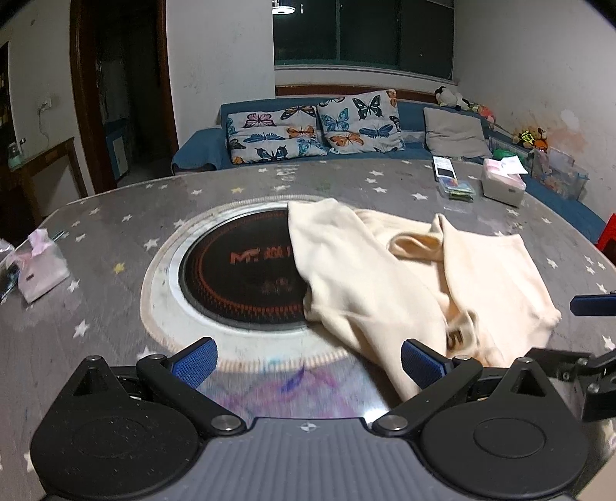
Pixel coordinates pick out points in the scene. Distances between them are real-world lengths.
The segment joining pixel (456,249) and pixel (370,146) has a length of 177 cm.
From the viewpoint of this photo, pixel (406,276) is 25 cm away.
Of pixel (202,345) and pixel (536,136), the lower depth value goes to pixel (202,345).
